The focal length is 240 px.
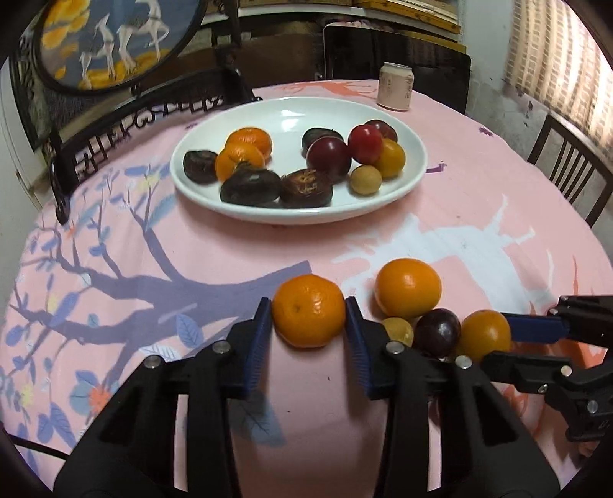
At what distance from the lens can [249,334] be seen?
9.0 cm

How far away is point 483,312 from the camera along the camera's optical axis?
0.319ft

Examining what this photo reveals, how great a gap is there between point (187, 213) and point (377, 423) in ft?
0.66

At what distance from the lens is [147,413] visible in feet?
0.14

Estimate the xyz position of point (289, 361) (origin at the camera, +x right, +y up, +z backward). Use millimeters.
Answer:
(-9, -63, -114)

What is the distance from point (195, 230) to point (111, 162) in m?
0.29

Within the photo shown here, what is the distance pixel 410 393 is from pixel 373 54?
2.65 meters

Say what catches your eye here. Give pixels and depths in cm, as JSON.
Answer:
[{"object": "drink can", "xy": [397, 86], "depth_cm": 32.6}, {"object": "small yellow fruit", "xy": [399, 331], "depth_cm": 10.2}, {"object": "dark plum", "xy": [439, 331], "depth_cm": 9.6}, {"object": "white plate", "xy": [291, 115], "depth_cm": 29.1}, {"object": "mandarin", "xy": [308, 303], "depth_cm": 10.7}]

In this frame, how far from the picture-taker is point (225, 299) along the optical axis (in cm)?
13.7

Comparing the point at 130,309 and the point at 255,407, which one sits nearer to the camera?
the point at 255,407

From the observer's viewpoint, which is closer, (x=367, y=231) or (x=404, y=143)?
(x=367, y=231)

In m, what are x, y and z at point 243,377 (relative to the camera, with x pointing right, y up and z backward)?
(-0.021, -0.045, -0.067)

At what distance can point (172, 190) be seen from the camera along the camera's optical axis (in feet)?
0.67

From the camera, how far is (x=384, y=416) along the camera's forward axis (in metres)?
0.09

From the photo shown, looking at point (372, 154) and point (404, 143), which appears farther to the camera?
point (404, 143)

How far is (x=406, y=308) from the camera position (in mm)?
111

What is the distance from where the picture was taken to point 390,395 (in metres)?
0.06

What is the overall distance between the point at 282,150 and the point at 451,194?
0.598 ft
